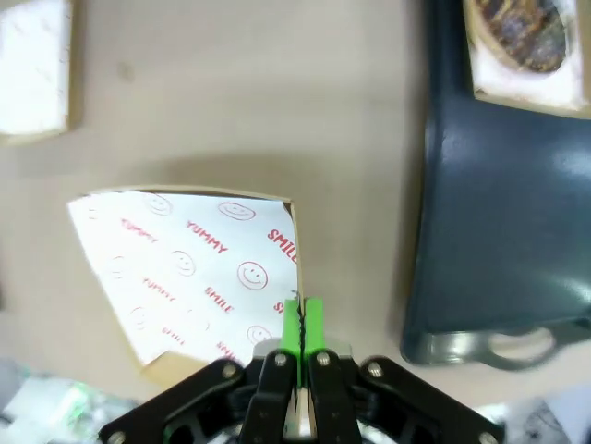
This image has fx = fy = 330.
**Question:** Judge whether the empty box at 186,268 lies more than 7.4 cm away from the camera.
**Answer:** yes

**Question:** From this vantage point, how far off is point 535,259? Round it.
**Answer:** 26 cm

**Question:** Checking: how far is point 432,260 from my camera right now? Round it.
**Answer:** 26 cm

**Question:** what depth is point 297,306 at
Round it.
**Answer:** 14 cm

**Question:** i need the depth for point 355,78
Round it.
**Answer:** 22 cm

